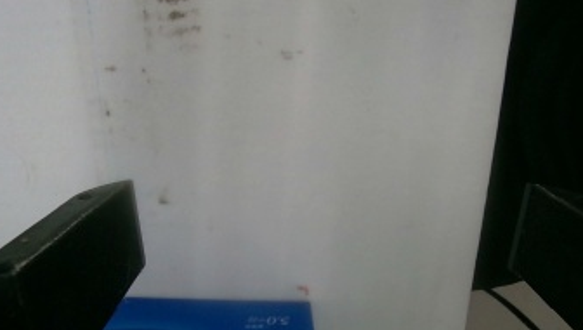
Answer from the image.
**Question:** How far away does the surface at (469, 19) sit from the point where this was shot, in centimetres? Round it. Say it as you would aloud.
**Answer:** twenty-seven centimetres

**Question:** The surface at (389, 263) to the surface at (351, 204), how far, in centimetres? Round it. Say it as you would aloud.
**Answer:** six centimetres

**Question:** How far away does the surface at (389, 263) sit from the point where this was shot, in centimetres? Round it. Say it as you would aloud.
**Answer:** thirty-one centimetres

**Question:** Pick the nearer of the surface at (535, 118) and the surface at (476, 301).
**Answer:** the surface at (535, 118)

